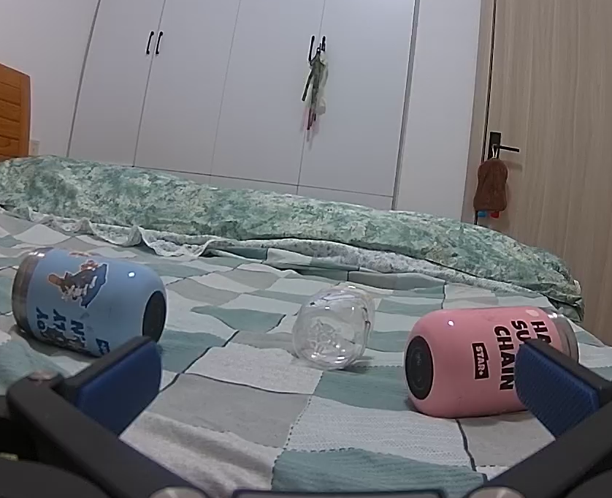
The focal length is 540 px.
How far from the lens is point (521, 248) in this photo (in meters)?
1.23

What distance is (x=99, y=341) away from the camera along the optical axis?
1.267 feet

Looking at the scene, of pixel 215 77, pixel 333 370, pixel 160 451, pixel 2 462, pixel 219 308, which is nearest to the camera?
pixel 2 462

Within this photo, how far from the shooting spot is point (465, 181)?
228.4 centimetres

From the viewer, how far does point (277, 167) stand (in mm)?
2448

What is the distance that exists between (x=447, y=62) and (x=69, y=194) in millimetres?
1704

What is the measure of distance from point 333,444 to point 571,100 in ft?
7.70

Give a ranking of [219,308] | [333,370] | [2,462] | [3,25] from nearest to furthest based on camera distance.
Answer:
1. [2,462]
2. [333,370]
3. [219,308]
4. [3,25]

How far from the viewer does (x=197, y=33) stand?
2515 millimetres

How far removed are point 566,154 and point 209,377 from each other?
2227 mm

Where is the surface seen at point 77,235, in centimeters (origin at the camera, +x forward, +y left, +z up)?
(116.0, 51.9, 2.6)

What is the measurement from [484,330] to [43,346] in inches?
12.96

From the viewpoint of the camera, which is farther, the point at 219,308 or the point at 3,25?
the point at 3,25

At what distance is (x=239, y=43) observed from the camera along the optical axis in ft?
8.11

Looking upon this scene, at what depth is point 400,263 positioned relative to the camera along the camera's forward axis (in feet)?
3.66

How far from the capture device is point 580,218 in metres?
2.18

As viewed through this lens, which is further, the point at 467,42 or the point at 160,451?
the point at 467,42

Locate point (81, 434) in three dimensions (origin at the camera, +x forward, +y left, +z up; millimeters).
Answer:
(73, 34, -28)

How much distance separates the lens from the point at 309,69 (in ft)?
7.89

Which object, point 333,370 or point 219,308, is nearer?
point 333,370

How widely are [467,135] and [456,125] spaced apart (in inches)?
2.52

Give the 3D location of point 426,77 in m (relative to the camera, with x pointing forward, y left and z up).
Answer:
(2.302, -0.535, 0.764)

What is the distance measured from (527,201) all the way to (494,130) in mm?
346
